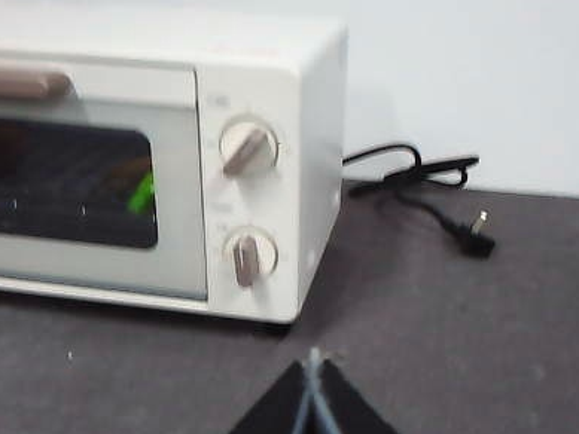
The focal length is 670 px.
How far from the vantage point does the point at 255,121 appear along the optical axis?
1.351 feet

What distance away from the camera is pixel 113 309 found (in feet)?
1.742

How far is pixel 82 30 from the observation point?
48.7cm

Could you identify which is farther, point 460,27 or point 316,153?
point 460,27

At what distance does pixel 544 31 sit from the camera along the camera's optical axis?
0.704 metres

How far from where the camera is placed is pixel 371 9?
72.8 cm

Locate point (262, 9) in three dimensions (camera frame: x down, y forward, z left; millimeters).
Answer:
(-228, 751, 29)

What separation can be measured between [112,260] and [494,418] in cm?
28.0

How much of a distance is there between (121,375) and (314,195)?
0.185m

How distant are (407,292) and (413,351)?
90 mm

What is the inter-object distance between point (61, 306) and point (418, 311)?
0.284 meters

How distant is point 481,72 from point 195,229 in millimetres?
424

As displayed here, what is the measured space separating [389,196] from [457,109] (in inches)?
4.89

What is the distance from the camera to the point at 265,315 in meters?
0.468

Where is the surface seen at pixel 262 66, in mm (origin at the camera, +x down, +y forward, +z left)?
(-89, 401, 16)

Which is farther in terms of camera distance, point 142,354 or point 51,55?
point 142,354

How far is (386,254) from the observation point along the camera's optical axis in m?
0.631

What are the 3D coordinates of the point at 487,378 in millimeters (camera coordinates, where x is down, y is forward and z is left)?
(112, 457, -137)

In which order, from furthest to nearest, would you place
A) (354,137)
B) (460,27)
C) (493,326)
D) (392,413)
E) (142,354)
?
(354,137), (460,27), (493,326), (142,354), (392,413)

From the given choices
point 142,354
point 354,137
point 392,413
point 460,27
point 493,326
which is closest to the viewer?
point 392,413

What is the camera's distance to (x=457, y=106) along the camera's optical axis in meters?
0.754

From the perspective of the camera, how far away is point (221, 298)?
468 millimetres

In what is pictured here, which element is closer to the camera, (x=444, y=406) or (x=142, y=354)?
(x=444, y=406)
